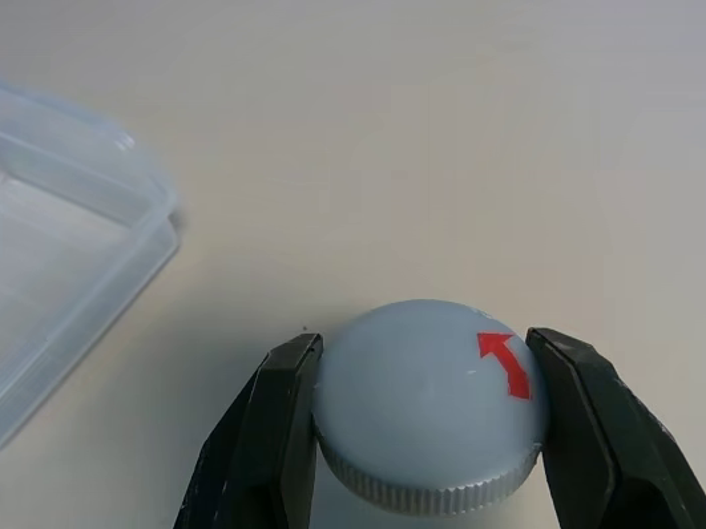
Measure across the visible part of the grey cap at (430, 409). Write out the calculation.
Real size ≈ 4.7 cm
Edges: (430, 301), (430, 517)
Size in pixels = 517 − 301 = 216 px
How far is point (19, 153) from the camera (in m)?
0.217
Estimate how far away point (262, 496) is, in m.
0.077
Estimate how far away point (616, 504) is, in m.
0.079
